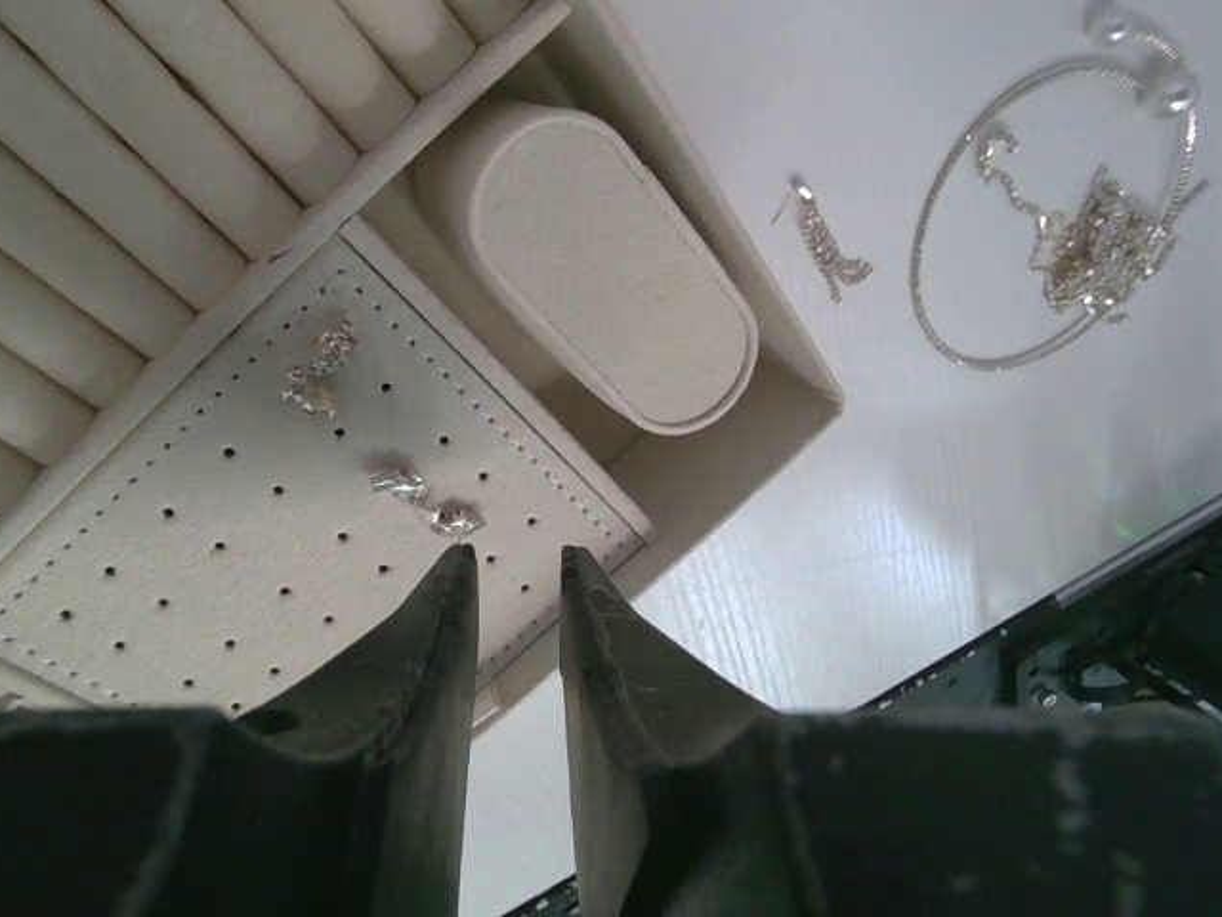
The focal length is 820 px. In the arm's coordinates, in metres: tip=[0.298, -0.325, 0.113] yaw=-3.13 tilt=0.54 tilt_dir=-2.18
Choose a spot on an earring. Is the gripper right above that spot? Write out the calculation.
Earring: pixel (844, 272)
Where the gripper would land: (478, 497)
Offset right in the image ≈ 0.146 m
Offset up in the image ≈ 0.020 m
Image right, in the arm's axes = (cos(yaw), sin(yaw)) = (cos(-3.13), sin(-3.13)) = (-1.000, -0.012)
Image up, in the arm's axes = (-sin(yaw), cos(yaw)) = (0.012, -1.000)
Move = offset right · image right + offset up · image up = 0.146 · (-1.000, -0.012) + 0.020 · (0.012, -1.000) = (-0.146, -0.022) m
New position = tip + move = (0.298, -0.325) + (-0.146, -0.022) = (0.152, -0.347) m
Length of the move = √((-0.146)² + (-0.022)²) = 0.148 m
Lined up (within 0.02 m)? 0.148 ≥ 0.02, so no
